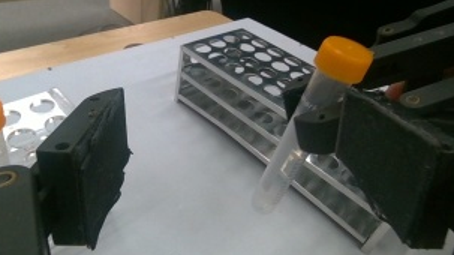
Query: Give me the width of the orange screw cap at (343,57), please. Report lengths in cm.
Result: 2.0 centimeters.
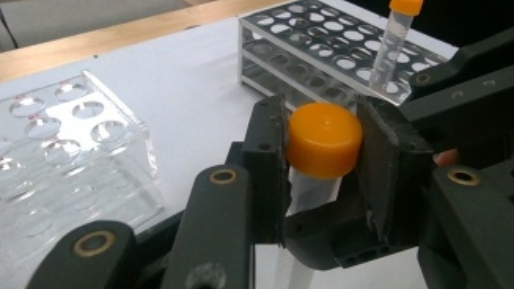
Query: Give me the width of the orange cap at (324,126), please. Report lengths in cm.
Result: 1.9 centimeters.
